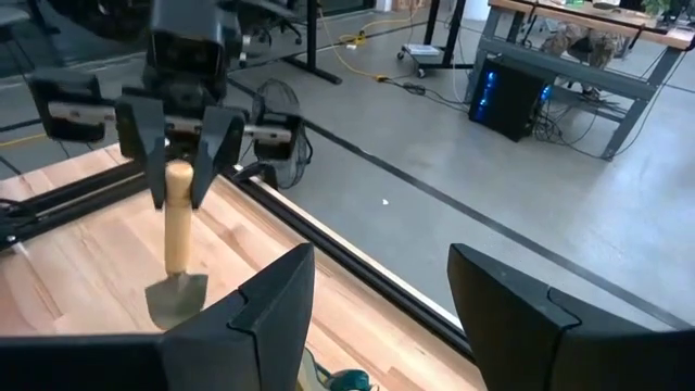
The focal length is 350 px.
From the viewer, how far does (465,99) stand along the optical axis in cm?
318.7

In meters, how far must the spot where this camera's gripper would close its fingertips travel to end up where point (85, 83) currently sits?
0.254

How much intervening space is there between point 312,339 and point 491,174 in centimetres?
213.9

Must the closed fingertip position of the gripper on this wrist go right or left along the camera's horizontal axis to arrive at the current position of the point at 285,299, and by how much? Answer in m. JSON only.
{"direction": "left", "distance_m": 0.025}

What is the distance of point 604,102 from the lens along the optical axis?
266.5cm

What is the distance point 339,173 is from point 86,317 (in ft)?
5.885

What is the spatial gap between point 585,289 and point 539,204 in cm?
60.9

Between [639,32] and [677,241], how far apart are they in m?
1.285

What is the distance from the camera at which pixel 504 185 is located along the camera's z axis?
2.241 meters

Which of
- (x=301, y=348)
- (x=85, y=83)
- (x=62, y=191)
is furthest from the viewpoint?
(x=62, y=191)

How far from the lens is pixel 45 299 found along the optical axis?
0.456 metres

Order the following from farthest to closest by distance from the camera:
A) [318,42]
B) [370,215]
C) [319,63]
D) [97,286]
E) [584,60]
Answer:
[318,42] > [319,63] > [584,60] > [370,215] > [97,286]

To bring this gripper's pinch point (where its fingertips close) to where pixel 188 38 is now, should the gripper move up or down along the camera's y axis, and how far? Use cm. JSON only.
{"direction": "up", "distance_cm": 12.5}

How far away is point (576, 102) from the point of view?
2691 millimetres

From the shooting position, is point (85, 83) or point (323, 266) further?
point (323, 266)

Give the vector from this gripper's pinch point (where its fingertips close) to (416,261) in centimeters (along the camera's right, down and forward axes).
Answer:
(28.7, 29.4, 157.8)

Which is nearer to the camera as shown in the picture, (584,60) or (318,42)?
(584,60)

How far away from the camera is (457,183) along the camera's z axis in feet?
7.284

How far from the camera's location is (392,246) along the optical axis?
1755 millimetres

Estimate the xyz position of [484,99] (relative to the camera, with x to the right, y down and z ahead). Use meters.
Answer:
(1.026, -0.759, 2.757)

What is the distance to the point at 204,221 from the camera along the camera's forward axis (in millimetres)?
587

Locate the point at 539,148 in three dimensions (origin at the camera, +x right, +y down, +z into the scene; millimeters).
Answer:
(1398, -360, 2648)

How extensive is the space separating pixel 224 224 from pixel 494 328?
56.5 cm

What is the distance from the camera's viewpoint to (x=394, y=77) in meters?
3.426

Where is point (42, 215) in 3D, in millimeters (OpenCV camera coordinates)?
(-492, 31, 549)

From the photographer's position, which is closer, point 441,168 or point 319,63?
point 441,168

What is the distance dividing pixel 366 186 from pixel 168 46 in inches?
73.98
